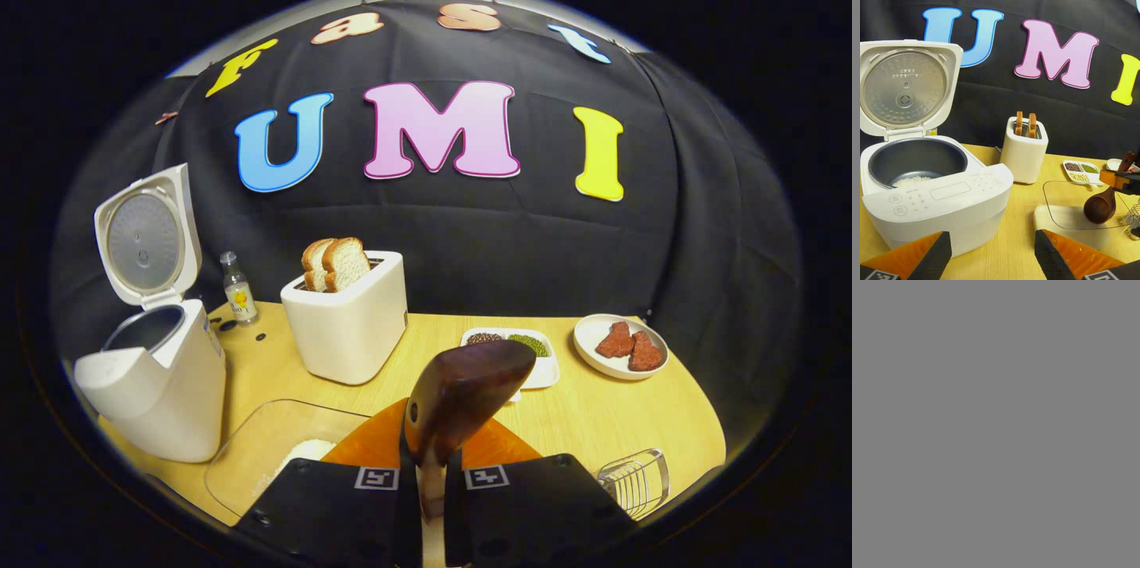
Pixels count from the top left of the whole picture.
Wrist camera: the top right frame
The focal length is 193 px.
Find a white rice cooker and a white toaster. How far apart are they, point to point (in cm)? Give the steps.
White rice cooker: pixel (939, 206), depth: about 21.0 cm
White toaster: pixel (1024, 152), depth: about 52.0 cm
Difference in the image plane: about 16.5 cm
Depth difference = 52.0 - 21.0 = 31.0 cm
Distance = sqrt(difference in the image plane^2 + depth difference^2) = sqrt(16.5^2 + 31.0^2) = 35.1 cm
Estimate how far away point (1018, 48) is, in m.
0.664
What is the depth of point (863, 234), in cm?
29.7
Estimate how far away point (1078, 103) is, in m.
0.762
